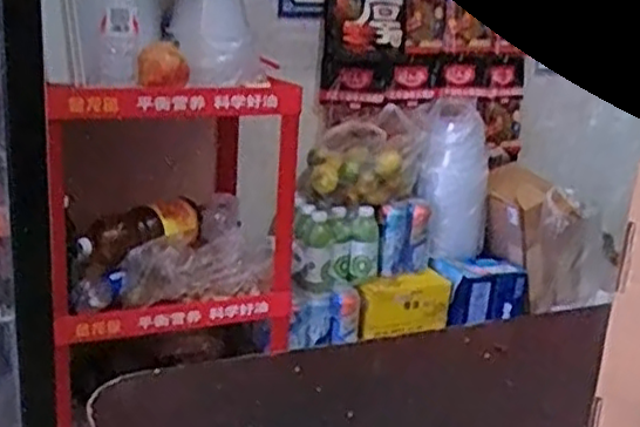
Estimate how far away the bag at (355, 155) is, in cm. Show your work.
Edges: (307, 156), (421, 156)
True size ≈ 24.9 cm
Size in the image = 421 − 307 = 114 px
Focal length ≈ 770 px
Depth = focal length × true size / size in the image = 770 × 24.9 / 114 = 168.2 cm
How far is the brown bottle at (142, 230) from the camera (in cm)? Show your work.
Edges: (80, 252), (200, 211)
True size ≈ 24.7 cm
Size in the image = √((200 − 80)² + (252 − 211)²) = 127 px
Depth = focal length × true size / size in the image = 770 × 24.7 / 127 = 149.8 cm
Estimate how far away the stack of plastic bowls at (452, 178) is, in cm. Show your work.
Edges: (455, 97), (448, 259)
True size ≈ 36.7 cm
Size in the image = √((455 − 448)² + (259 − 97)²) = 162 px
Depth = focal length × true size / size in the image = 770 × 36.7 / 162 = 174.4 cm
